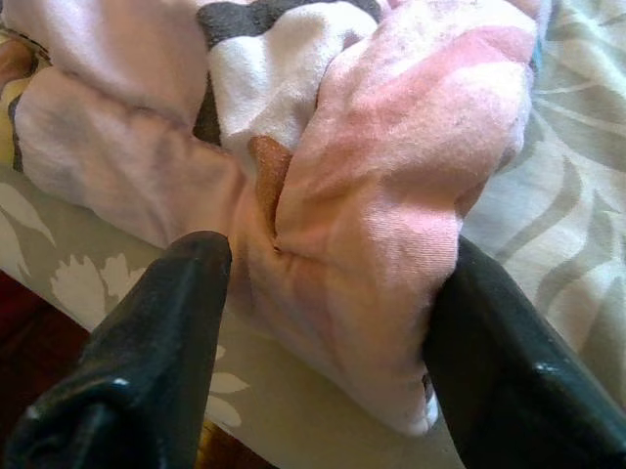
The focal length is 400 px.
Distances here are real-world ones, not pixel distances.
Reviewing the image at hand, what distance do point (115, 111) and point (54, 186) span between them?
40 mm

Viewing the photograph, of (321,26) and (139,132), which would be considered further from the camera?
(139,132)

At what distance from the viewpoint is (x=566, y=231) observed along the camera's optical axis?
10.4 centimetres

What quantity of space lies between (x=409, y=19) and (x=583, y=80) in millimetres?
69

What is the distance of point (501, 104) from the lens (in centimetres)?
7.1

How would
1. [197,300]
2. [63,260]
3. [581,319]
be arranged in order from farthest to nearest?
[63,260] → [581,319] → [197,300]

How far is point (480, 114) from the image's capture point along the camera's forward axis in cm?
7.0

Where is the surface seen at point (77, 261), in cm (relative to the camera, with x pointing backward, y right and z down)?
(-15.4, -9.1, 1.1)

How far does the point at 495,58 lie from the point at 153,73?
87 mm

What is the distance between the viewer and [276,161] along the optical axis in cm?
8.8

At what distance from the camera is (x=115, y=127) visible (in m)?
0.118

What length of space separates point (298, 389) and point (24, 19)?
13.9 centimetres

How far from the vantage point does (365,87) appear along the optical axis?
0.265ft

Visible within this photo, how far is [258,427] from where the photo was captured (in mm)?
128

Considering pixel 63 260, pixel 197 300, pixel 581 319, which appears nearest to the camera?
pixel 197 300

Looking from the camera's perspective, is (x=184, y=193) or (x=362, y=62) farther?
(x=184, y=193)

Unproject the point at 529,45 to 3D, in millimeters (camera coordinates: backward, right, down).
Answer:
(-85, 49, -41)

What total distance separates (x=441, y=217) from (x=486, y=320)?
20 mm

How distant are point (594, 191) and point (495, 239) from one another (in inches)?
1.27

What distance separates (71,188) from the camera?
131mm

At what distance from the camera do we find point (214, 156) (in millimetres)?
109

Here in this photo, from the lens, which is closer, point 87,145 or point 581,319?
point 581,319

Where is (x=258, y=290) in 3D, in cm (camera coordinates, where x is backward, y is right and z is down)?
(-10.4, -1.3, 1.6)
